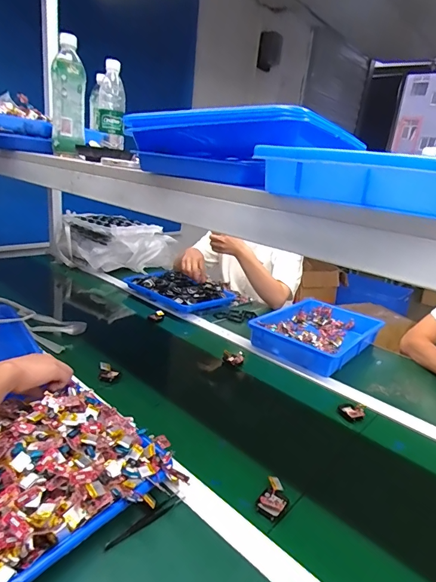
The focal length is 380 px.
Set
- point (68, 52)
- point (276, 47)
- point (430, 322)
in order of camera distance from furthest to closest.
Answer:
point (276, 47) > point (430, 322) > point (68, 52)

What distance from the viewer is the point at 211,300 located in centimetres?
114.8

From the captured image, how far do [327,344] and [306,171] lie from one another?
720mm

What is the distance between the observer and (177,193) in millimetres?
493

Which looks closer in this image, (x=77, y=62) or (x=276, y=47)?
(x=77, y=62)

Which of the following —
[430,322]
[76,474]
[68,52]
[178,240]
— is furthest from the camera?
[178,240]

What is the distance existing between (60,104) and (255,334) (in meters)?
0.648

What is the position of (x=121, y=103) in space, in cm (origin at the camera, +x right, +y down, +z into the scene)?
(-22.9, -44.4, 90.8)

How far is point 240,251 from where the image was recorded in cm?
115.0

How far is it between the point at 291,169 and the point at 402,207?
0.101m

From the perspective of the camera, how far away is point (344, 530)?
496 mm

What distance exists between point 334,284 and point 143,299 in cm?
185.3

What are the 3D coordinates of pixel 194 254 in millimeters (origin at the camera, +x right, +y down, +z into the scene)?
(-76, -119, 1237)

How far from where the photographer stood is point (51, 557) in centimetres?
40.4

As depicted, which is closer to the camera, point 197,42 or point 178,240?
point 178,240

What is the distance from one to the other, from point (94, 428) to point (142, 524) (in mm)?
140

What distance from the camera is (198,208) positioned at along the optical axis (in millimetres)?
491

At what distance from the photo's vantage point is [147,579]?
0.416 metres

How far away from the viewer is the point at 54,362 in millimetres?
610

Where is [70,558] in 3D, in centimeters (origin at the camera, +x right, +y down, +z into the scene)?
(-16.3, 29.7, 42.4)

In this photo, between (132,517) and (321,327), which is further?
(321,327)

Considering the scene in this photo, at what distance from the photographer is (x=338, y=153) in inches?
11.94

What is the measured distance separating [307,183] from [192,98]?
88.48 inches
